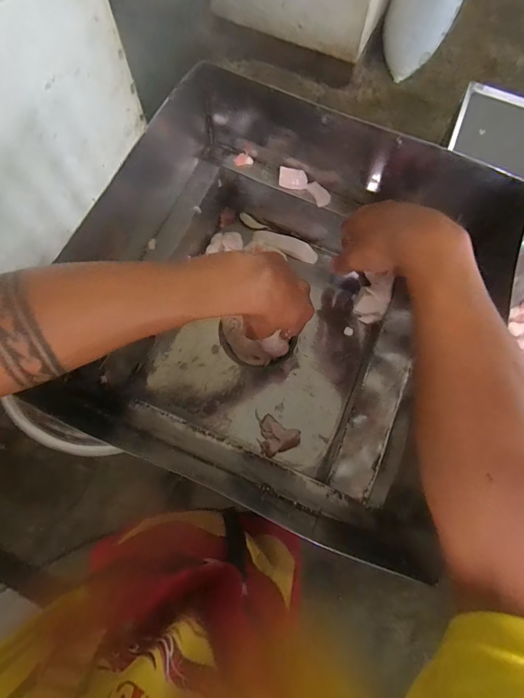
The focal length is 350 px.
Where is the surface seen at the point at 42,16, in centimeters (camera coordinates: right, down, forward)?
(-67.3, -102.1, 106.7)

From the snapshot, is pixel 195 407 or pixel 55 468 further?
pixel 55 468

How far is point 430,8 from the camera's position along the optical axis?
1.829 m

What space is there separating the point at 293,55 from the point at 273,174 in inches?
90.47

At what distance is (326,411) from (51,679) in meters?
0.331

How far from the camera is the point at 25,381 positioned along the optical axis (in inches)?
9.19

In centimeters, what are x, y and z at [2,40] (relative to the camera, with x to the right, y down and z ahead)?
(-75.9, -90.5, 101.7)

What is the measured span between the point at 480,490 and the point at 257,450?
25.4 cm

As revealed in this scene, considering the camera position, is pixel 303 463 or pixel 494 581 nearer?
pixel 494 581

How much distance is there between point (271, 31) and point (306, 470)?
2573 millimetres

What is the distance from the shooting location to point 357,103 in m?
2.093

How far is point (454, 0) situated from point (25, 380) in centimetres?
270.4

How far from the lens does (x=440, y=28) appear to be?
6.280ft

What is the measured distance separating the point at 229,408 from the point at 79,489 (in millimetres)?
1101

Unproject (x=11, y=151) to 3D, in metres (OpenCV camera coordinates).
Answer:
(-0.838, -0.661, 1.163)

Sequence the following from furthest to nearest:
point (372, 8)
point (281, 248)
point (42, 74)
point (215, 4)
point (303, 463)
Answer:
point (215, 4), point (372, 8), point (42, 74), point (281, 248), point (303, 463)

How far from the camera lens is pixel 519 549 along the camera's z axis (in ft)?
0.589

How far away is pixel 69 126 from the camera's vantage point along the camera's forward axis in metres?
1.268

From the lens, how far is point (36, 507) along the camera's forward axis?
4.027ft

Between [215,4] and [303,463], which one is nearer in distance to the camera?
[303,463]

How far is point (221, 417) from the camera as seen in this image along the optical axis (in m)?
0.428

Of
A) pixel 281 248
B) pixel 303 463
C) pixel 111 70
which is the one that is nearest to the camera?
pixel 303 463

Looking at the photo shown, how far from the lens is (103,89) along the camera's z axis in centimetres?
131.3
